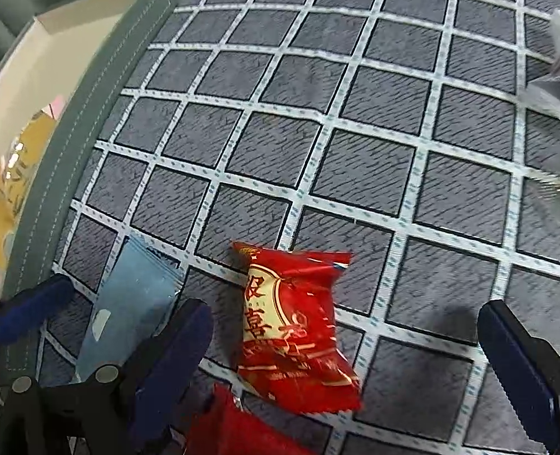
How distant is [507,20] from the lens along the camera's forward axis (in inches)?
5.45

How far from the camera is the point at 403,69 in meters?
0.146

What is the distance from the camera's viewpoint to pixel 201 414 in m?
0.123

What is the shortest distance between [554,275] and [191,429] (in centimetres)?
15.8

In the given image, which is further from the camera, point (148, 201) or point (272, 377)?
point (148, 201)

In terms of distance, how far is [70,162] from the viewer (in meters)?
0.174

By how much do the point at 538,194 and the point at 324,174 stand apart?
0.301ft

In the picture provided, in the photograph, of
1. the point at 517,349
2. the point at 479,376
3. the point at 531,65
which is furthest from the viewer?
the point at 531,65

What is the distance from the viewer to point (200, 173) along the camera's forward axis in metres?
0.159

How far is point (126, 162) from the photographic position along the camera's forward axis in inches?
6.97

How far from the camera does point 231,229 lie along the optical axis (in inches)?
5.74

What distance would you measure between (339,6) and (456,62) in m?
0.079

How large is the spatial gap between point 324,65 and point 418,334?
0.132 metres

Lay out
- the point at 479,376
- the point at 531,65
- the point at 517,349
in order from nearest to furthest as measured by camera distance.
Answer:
the point at 517,349 < the point at 479,376 < the point at 531,65

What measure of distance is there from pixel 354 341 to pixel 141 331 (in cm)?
8.8

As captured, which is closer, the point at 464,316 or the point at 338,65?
the point at 464,316

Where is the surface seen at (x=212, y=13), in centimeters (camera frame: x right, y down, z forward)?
(-5.3, -14.3, 20.0)

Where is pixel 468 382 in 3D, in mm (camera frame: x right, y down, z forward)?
(65, 58, 102)

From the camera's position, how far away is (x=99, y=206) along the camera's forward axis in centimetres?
17.4

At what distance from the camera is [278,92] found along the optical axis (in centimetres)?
16.1

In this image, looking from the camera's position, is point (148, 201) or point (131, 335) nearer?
point (131, 335)

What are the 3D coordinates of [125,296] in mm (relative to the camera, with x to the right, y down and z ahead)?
(-69, 30, 139)

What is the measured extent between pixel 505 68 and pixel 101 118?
0.234 metres
